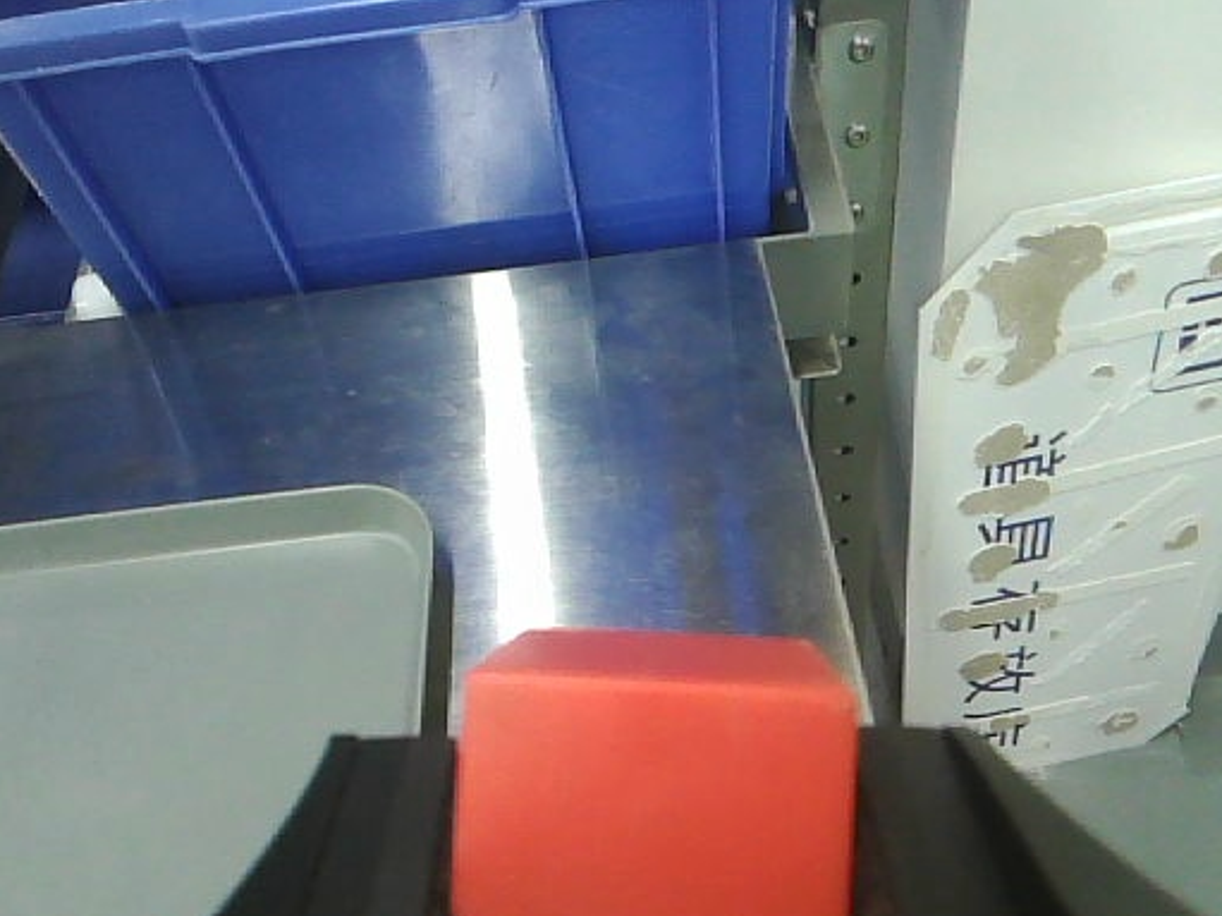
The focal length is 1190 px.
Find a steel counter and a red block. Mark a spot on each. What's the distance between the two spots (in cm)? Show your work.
Steel counter: pixel (603, 414), depth ≈ 46.4 cm
Red block: pixel (649, 795), depth ≈ 9.6 cm
Difference in the image plane ≈ 5.7 cm
Depth difference = 46.4 - 9.6 = 36.8 cm
Straight-line distance = √(difference in the image plane² + depth difference²) = √(5.7² + 36.8²) = 37.2 cm
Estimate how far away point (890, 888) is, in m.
0.092
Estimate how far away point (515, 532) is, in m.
0.424
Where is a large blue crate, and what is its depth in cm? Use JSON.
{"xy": [359, 127], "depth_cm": 48.7}
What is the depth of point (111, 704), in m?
0.386
